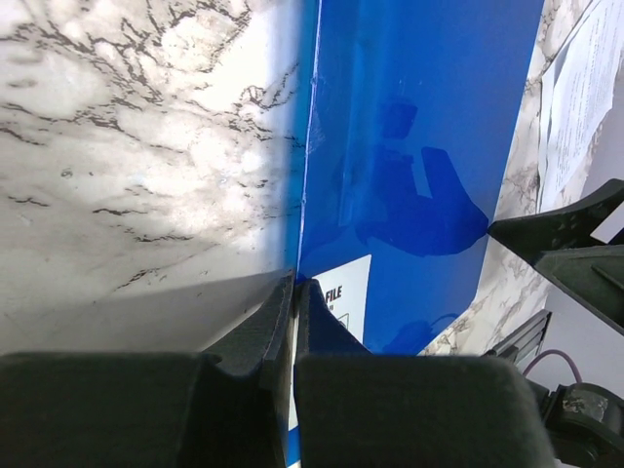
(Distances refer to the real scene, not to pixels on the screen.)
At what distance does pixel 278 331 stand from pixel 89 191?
5.8 centimetres

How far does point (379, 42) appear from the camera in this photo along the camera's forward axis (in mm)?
155

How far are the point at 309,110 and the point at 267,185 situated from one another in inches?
1.26

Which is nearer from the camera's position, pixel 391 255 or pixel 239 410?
pixel 239 410

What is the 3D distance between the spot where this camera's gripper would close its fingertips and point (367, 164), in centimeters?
6.4

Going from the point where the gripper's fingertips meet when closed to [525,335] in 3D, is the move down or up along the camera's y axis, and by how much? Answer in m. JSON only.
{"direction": "down", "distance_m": 0.136}

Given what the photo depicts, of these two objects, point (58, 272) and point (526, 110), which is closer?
point (58, 272)

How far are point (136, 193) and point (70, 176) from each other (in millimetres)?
16

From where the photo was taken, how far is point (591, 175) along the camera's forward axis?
2.132ft

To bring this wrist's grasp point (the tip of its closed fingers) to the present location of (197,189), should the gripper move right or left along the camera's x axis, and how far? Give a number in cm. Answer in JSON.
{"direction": "left", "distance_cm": 2.9}

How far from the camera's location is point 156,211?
0.357 ft

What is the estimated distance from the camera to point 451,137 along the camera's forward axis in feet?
0.74

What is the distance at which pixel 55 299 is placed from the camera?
0.314 feet

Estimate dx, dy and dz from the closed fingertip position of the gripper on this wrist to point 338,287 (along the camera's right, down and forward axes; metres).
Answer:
(0.018, 0.004, 0.032)

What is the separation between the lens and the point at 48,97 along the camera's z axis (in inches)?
3.27

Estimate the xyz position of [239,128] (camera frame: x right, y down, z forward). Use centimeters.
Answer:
(-2.4, -3.5, 12.1)

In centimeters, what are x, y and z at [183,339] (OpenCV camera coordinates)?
(-4.4, 3.4, 12.8)

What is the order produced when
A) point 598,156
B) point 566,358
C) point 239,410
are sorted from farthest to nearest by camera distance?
1. point 566,358
2. point 598,156
3. point 239,410

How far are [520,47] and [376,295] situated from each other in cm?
20.5

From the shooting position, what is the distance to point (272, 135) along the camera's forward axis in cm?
13.1

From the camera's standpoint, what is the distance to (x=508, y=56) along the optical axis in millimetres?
254

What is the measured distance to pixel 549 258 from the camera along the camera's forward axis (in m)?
0.25

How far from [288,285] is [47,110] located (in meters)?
0.08

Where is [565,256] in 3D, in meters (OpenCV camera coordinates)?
(0.162, 0.012, 0.244)

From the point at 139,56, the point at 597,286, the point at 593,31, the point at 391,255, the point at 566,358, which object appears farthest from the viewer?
the point at 566,358

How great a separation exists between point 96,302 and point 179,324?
29 mm
